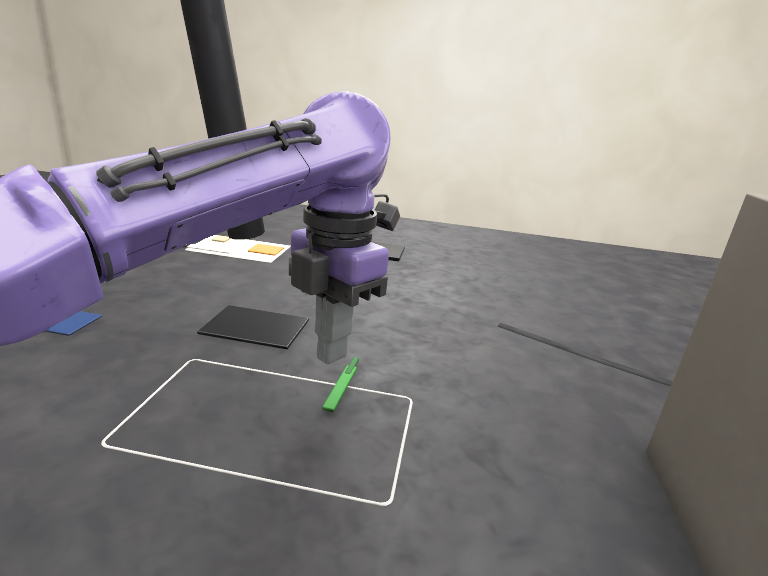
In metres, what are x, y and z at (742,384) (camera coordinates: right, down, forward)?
(0.273, 0.073, 0.355)

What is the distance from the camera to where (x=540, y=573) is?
355 mm

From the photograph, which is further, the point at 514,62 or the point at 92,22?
the point at 92,22

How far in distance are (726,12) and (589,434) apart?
2.643 metres

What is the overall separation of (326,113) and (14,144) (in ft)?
10.659

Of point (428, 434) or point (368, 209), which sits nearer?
point (368, 209)

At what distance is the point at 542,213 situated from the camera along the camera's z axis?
270.2cm

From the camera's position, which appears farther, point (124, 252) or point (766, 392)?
point (766, 392)

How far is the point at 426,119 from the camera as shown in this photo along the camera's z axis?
8.601ft

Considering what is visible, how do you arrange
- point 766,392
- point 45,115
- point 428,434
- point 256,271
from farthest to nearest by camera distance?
point 45,115, point 256,271, point 428,434, point 766,392

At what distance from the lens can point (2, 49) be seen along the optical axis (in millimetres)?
2589

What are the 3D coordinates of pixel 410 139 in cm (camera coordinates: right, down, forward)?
(15.2, -85.3, 267.7)

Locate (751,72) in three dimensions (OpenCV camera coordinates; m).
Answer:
(1.796, -1.053, 2.278)

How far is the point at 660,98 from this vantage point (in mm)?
2386

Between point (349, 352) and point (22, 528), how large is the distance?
1.205ft

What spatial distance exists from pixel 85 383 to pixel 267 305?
10.76 inches

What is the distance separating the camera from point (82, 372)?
1.755 feet

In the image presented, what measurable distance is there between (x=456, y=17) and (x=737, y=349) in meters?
2.507

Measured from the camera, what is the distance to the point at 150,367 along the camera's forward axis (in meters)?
0.555

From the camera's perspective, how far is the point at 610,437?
0.509 meters

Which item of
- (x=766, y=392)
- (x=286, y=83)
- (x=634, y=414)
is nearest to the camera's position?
(x=766, y=392)

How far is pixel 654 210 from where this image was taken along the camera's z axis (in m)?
2.589

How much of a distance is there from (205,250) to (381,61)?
6.652ft
